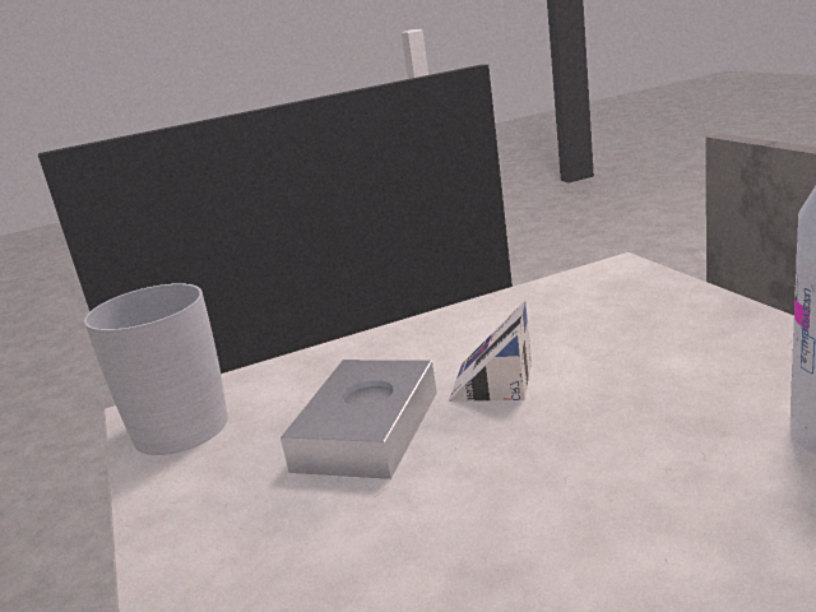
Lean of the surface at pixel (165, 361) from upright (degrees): 2 deg
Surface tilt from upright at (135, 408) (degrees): 4 deg
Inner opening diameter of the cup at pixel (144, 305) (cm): 8.9 cm
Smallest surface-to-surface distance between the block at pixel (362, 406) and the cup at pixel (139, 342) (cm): 8.6 cm
